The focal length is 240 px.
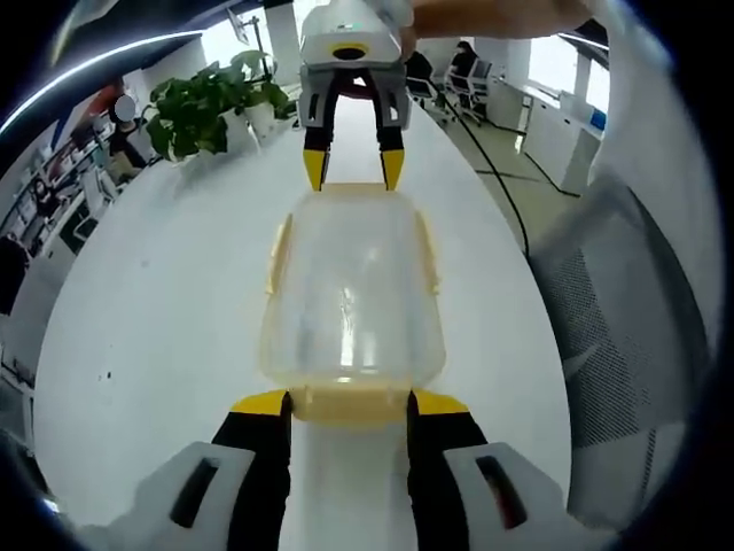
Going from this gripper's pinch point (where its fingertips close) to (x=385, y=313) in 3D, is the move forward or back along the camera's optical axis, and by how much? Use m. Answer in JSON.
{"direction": "forward", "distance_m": 0.079}

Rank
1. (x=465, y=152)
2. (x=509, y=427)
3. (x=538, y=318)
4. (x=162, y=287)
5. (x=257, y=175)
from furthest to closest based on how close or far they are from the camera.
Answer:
1. (x=465, y=152)
2. (x=257, y=175)
3. (x=162, y=287)
4. (x=538, y=318)
5. (x=509, y=427)

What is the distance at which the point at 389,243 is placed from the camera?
0.240 metres

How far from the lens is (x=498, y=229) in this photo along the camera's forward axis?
303 mm

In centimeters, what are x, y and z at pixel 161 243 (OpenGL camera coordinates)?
(-38.2, 6.6, -34.5)

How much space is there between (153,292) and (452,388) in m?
0.427

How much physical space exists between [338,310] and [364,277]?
3.9cm

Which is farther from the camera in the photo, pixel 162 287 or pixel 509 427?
pixel 162 287

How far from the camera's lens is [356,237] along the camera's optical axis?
24.1 centimetres

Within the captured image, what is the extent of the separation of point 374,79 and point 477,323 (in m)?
0.254

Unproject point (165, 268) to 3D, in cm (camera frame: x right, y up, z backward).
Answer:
(-32.2, 1.7, -30.6)

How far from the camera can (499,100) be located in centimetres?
215.7

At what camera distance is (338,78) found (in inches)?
6.51

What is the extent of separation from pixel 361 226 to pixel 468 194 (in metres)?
0.220

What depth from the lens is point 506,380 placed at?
18.7 centimetres

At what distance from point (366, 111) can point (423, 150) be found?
333mm

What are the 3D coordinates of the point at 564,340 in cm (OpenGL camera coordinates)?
(25.4, -7.7, -21.4)

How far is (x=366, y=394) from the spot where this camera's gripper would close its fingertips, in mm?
17

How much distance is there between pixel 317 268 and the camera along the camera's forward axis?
0.223 meters

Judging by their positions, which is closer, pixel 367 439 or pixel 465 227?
pixel 367 439

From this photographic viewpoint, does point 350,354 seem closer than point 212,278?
Yes

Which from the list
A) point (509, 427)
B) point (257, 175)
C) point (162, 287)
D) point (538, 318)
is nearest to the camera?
point (509, 427)

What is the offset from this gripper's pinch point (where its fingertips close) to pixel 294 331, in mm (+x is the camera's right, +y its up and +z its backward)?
(-53, 7, -69)

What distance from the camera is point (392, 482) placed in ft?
0.478

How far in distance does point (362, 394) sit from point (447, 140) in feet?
1.882

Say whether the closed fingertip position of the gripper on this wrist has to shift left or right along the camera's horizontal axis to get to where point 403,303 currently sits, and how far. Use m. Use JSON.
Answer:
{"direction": "right", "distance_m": 0.040}

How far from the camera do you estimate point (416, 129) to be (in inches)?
20.79
